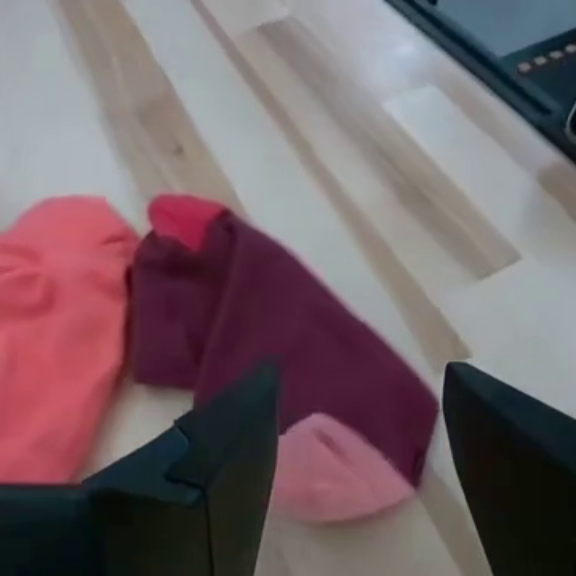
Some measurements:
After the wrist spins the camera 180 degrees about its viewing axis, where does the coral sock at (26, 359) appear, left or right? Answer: Right
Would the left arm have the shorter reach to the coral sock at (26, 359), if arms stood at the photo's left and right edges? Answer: Yes
